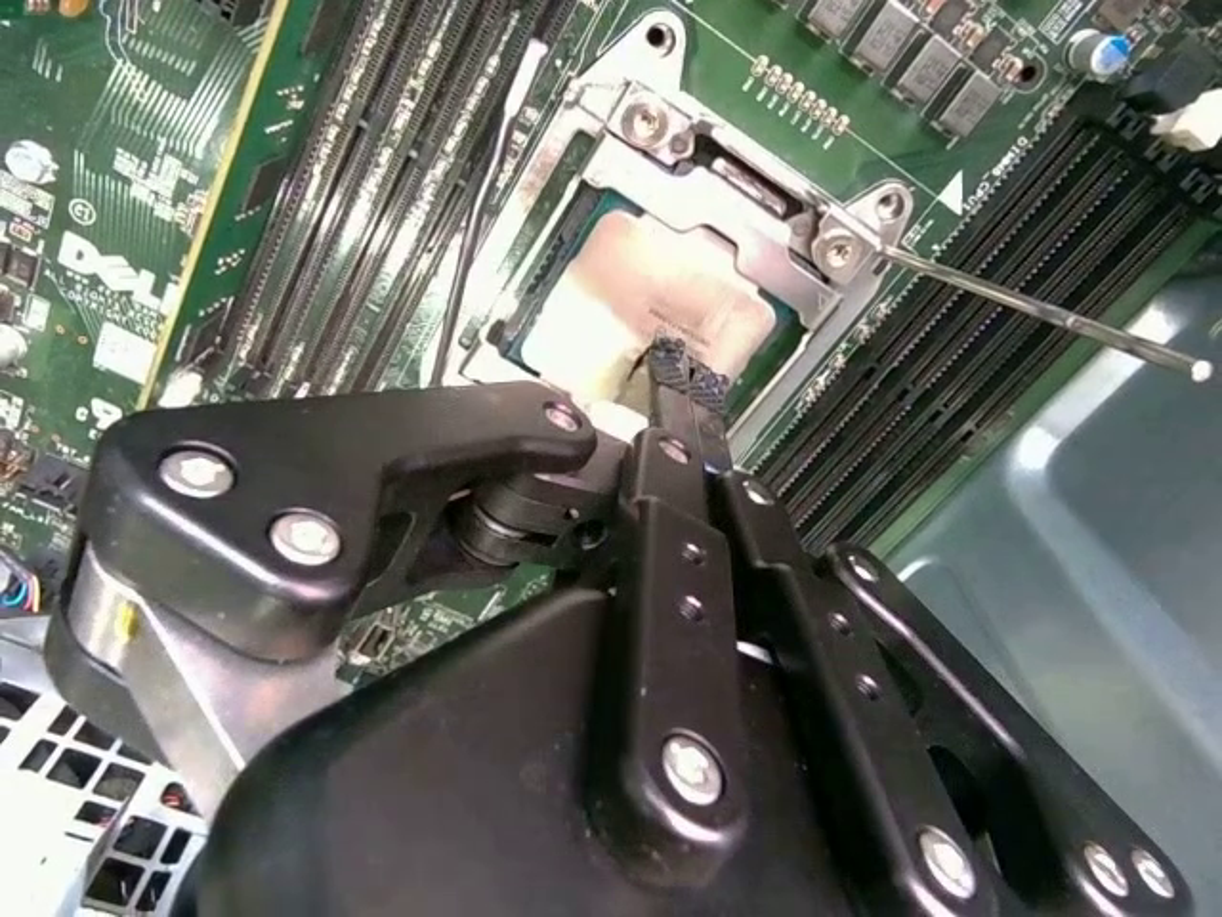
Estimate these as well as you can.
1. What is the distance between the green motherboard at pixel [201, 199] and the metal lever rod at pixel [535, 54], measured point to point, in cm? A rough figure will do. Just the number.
7
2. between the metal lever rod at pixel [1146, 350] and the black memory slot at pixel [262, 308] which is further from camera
black memory slot
